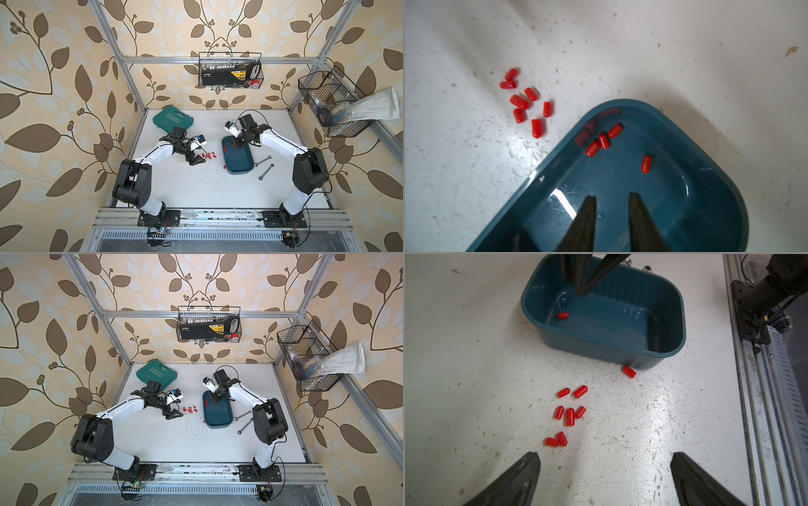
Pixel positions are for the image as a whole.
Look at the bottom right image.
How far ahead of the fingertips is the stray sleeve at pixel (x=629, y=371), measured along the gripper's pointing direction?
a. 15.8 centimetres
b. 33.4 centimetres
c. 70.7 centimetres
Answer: a. 15.8 centimetres
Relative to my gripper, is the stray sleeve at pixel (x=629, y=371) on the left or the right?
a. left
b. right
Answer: b. right
